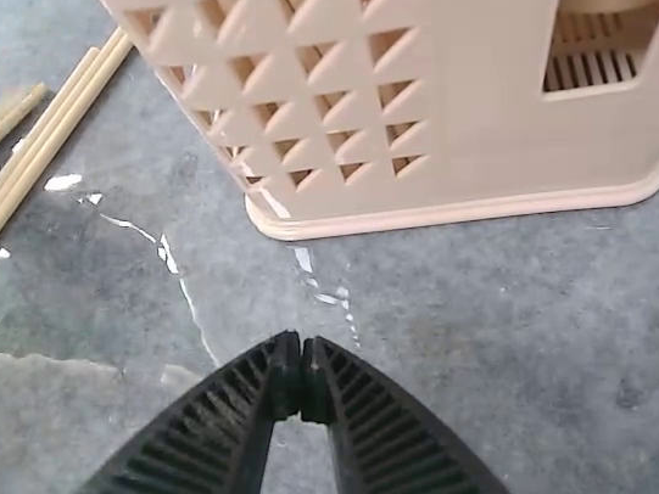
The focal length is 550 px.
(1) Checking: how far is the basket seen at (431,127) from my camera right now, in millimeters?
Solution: 144 mm
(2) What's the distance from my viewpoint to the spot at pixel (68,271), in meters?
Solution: 0.215 m
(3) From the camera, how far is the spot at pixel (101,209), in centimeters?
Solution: 22.6 cm
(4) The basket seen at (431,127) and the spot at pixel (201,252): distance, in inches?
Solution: 4.0 in
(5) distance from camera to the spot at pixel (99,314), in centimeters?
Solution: 20.4 cm
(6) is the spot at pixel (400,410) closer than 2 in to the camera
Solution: No
